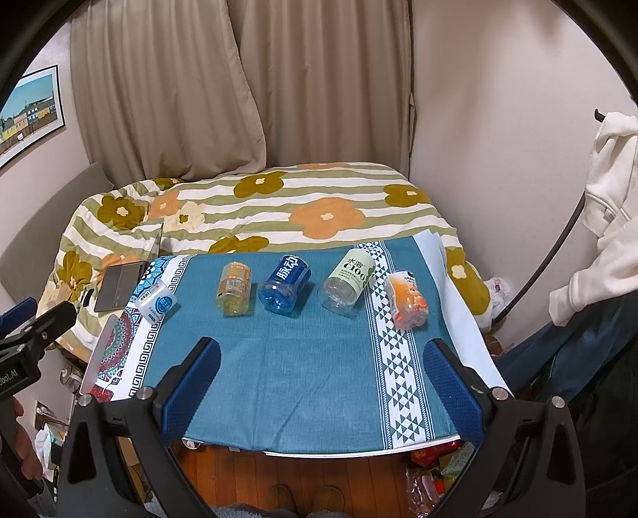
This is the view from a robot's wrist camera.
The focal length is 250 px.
Find out if the point at (386, 171) is farther than 60 centimetres from the camera yes
Which one is less deep in the scene, the point at (317, 352) or the point at (320, 82)? the point at (317, 352)
From this vantage point, how far off is the point at (441, 170)? 106.6 centimetres
Less than 32 centimetres between the lens and the point at (341, 463)? no
